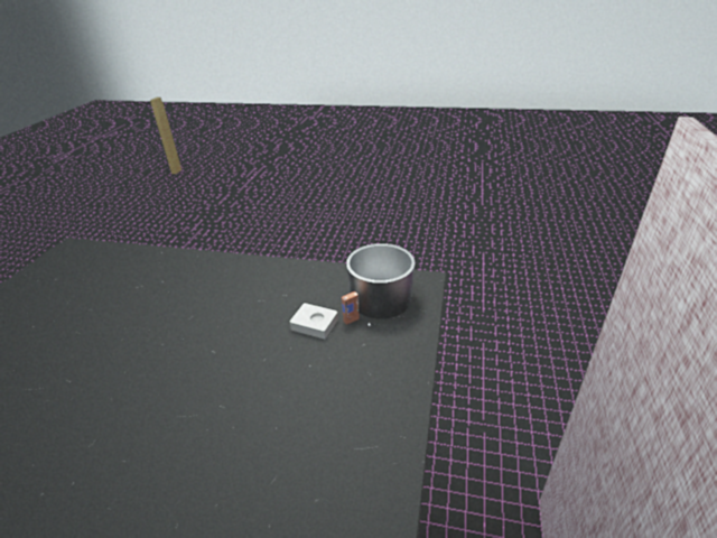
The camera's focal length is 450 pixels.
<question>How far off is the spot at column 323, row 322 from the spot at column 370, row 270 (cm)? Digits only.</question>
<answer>16.9</answer>
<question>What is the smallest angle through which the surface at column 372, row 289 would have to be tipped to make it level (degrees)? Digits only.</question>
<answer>88</answer>
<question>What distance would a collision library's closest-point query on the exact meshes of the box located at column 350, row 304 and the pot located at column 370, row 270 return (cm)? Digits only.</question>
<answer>0.8</answer>
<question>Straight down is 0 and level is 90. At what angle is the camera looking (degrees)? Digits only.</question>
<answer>55</answer>
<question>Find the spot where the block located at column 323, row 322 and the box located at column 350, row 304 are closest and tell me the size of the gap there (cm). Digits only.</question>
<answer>1.2</answer>
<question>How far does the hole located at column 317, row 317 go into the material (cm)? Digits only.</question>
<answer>1.0</answer>
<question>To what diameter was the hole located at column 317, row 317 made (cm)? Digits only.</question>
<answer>2.8</answer>
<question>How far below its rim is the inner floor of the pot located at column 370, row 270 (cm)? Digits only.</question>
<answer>8.3</answer>
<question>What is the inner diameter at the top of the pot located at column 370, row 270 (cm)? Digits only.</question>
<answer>12.0</answer>
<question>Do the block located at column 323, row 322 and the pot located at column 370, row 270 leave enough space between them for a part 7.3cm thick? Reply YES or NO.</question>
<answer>NO.</answer>
